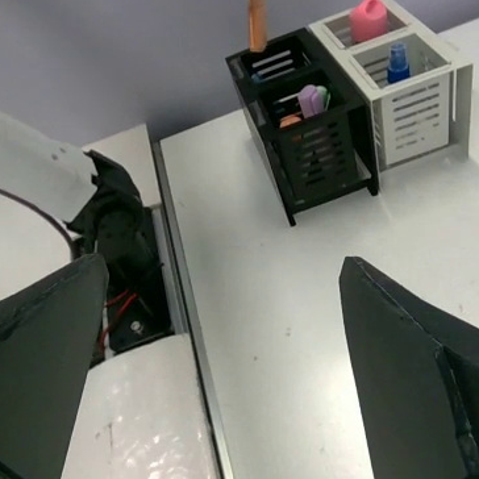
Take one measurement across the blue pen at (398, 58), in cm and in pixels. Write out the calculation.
Real size ≈ 3.8 cm
Opposite edges: (398, 42), (398, 80)
Apparent size = 80 − 42 = 38 px
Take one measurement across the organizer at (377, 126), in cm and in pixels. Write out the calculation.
Real size ≈ 22.4 cm
Opposite edges: (257, 143), (467, 59)
Apparent size = √((467 − 257)² + (143 − 59)²) = 226 px
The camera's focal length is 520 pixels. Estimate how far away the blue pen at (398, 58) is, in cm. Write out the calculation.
Distance from the camera = focal length × real size ÷ apparent size = 520 × 3.8 ÷ 38 = 52.0 cm
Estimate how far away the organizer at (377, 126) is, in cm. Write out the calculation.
Distance from the camera = focal length × real size ÷ apparent size = 520 × 22.4 ÷ 226 = 51.5 cm
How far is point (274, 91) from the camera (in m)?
0.57
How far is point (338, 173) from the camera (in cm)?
57.4
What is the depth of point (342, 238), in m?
0.56
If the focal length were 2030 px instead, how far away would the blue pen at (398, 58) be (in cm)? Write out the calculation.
Distance from the camera = focal length × real size ÷ apparent size = 2030 × 3.8 ÷ 38 = 203.0 cm
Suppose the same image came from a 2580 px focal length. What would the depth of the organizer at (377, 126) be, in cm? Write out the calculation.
Distance from the camera = focal length × real size ÷ apparent size = 2580 × 22.4 ÷ 226 = 255.7 cm
